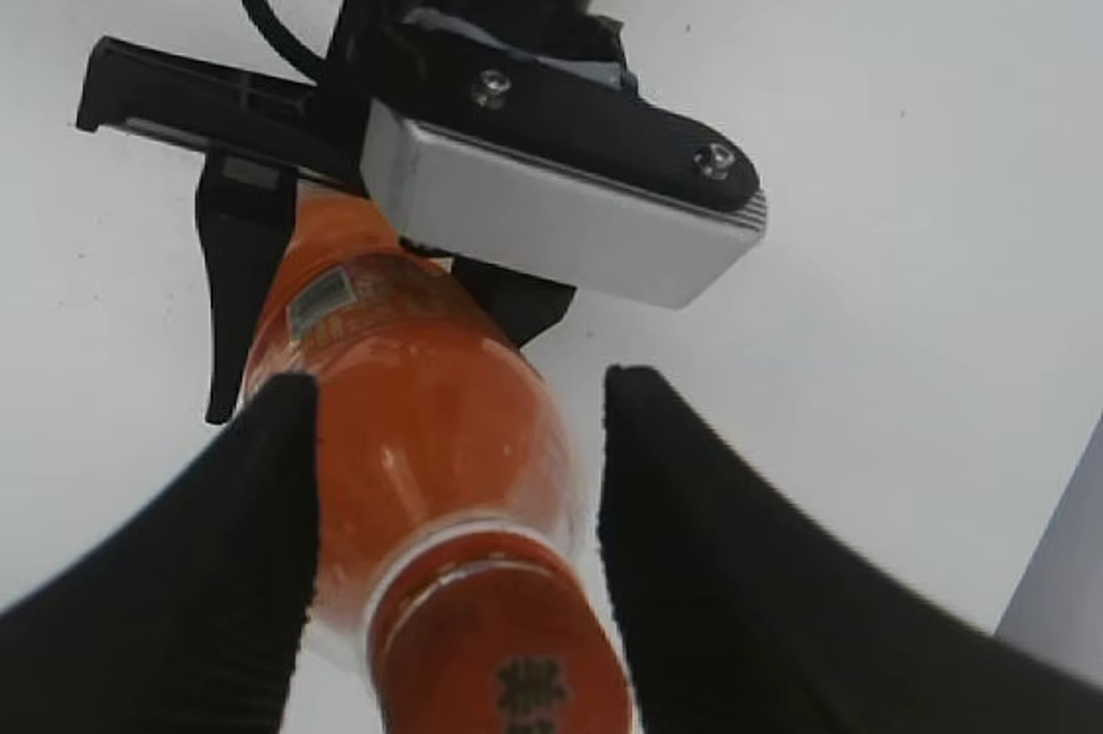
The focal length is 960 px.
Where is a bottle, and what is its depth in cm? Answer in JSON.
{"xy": [448, 587], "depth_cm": 10.7}
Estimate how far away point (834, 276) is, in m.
0.374
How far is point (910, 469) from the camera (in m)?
0.392
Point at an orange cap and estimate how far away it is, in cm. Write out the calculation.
Location: (497, 656)
Opposite edges: (373, 642), (607, 642)
Span in the image = 607 - 373 = 234 px
True span ≈ 2.6 cm
Depth = focal length × true span / span in the image = 960 × 2.6 / 234 = 10.7 cm
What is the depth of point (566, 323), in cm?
35.6
